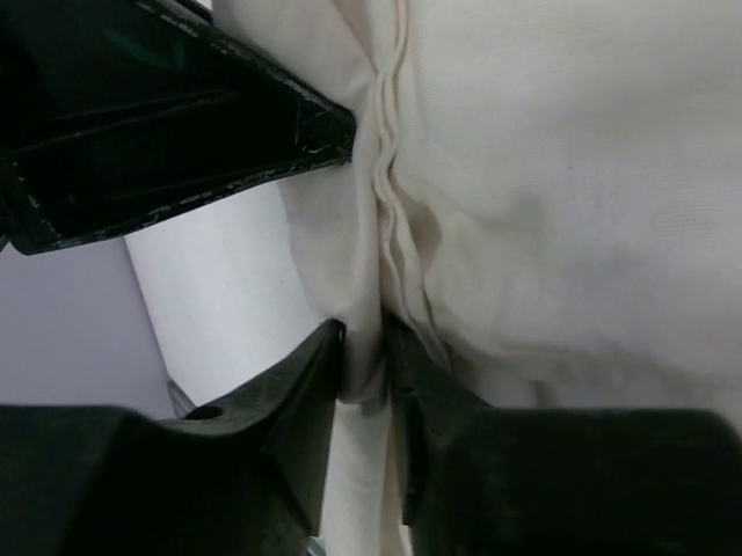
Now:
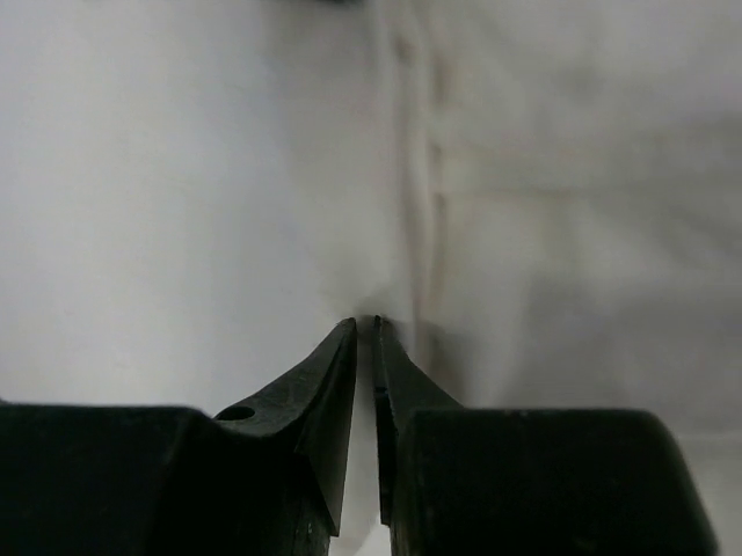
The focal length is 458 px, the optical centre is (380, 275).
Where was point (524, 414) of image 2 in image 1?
on the gripper
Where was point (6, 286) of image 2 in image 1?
[191, 334]
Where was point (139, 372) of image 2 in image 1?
hidden
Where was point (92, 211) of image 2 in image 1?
[227, 291]
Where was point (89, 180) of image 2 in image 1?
[222, 268]
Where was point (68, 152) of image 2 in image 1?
[209, 245]
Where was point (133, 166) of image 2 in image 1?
[245, 262]
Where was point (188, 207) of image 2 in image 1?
[281, 301]
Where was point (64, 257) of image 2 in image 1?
[217, 321]
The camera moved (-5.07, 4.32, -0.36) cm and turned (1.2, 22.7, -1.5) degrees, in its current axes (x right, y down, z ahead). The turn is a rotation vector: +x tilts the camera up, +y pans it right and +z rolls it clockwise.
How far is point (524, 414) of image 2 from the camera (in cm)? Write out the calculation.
Same point in image 1: it moves with the camera, so can't triangulate
Depth by eye ≈ 3.4 cm
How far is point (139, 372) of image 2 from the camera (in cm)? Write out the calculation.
Same point in image 1: hidden, so can't triangulate
Depth by eye ≈ 24.5 cm
